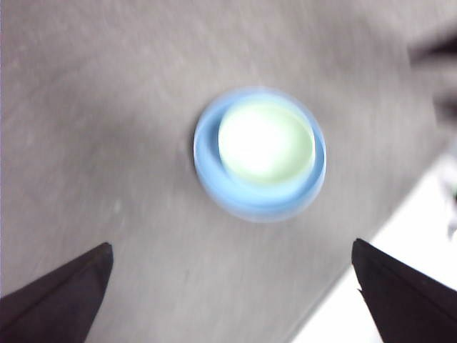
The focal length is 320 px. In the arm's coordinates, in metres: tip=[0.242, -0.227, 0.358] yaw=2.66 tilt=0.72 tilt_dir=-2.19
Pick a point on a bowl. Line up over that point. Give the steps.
Bowl: at (265, 141)
Spot straight below the gripper: (206, 280)
Gap right in the picture ≈ 0.088 m
Gap up in the picture ≈ 0.205 m
Picture right, in the arm's axes = (cos(yaw), sin(yaw)) = (cos(2.66), sin(2.66)) = (-0.886, 0.463)
Picture up, in the arm's axes = (-sin(yaw), cos(yaw)) = (-0.463, -0.886)
Move = gap right × picture right + gap up × picture up = 0.088 × (-0.886, 0.463) + 0.205 × (-0.463, -0.886) = (-0.173, -0.141) m
Goal = tip + move = (0.242, -0.227) + (-0.173, -0.141) = (0.069, -0.368) m
Distance to move = √((-0.173)² + (-0.141)²) = 0.223 m
Lined up before moving (within 0.02 m)? 0.223 ≥ 0.02, so no
